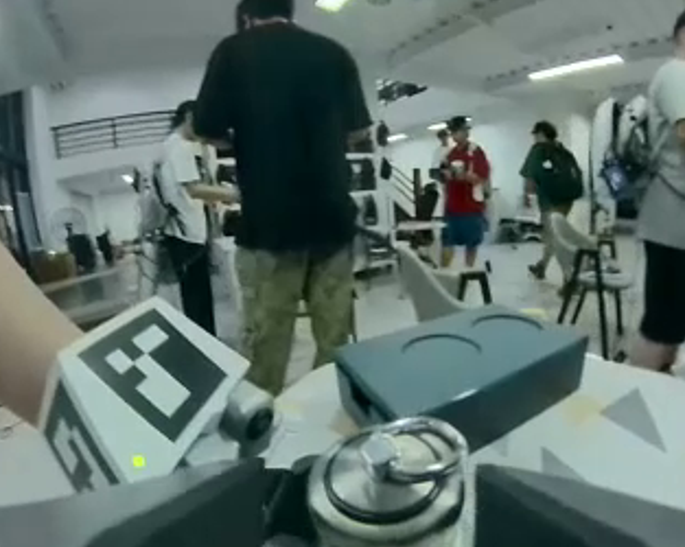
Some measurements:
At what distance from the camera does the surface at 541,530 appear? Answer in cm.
5.6 cm
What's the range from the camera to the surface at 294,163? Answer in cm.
104.1 cm
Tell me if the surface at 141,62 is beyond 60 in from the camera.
yes
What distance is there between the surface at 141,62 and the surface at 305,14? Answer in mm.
1885 mm
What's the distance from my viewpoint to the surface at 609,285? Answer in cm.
153.8 cm
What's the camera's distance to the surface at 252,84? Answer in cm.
96.1 cm
